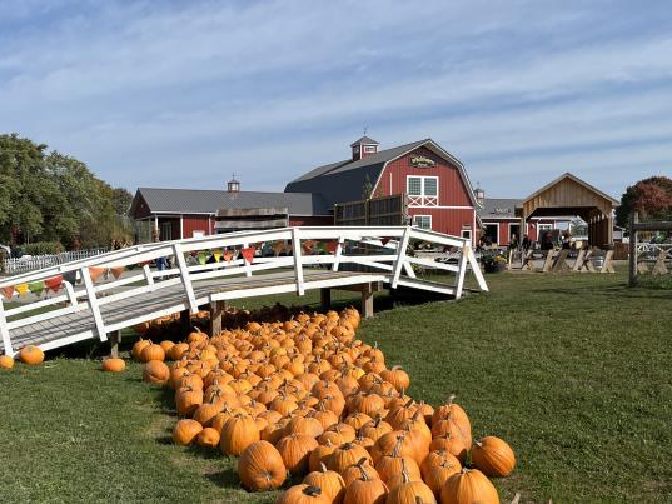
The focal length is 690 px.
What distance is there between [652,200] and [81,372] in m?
78.6

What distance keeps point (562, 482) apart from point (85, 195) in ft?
202

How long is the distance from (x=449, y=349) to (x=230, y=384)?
10.00 feet

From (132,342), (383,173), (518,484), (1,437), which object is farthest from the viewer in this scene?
(383,173)

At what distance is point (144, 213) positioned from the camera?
4304 cm

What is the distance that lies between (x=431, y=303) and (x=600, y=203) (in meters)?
18.5

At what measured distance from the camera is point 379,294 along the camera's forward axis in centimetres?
1413

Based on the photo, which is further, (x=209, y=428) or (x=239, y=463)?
(x=209, y=428)

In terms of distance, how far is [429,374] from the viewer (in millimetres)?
7550

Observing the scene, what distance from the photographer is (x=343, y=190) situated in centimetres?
4248

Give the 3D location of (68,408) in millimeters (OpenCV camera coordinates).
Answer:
(-2497, 1459, 6448)

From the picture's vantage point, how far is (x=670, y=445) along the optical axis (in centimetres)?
497

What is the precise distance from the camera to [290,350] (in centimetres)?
803

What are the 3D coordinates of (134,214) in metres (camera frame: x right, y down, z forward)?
(-13.23, -2.47, 45.46)

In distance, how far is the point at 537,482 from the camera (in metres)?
4.54

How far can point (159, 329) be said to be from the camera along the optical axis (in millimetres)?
10762

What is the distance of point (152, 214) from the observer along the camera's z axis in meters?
41.1

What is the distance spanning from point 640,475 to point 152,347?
627cm

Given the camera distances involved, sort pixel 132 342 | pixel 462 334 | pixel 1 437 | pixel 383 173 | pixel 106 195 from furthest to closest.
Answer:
pixel 106 195, pixel 383 173, pixel 132 342, pixel 462 334, pixel 1 437

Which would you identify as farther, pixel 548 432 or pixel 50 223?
pixel 50 223

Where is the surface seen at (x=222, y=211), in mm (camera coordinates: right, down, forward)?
(-4623, -1625, 28127)

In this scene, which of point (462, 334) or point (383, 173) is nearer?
point (462, 334)

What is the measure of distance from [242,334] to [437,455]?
17.2ft
